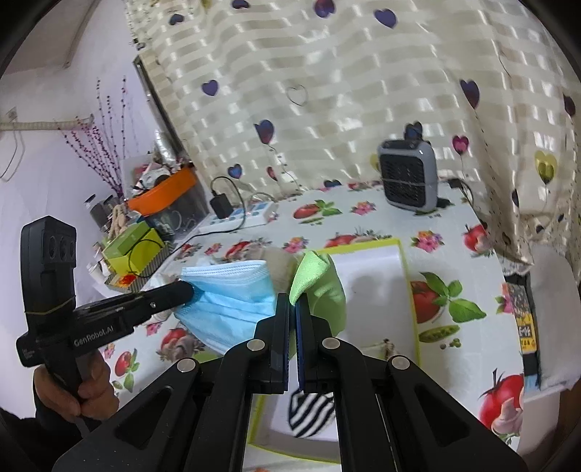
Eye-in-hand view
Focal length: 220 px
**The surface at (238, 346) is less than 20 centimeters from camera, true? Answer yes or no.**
Yes

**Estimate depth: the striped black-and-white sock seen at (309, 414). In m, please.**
It's roughly 0.17 meters from the lens.

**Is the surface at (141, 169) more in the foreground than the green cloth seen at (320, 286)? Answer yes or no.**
No

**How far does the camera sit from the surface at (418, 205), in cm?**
Roughly 35 centimeters.

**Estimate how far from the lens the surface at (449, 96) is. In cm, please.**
About 31 centimeters from the camera.

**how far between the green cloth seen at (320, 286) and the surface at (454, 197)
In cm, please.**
roughly 42 centimeters

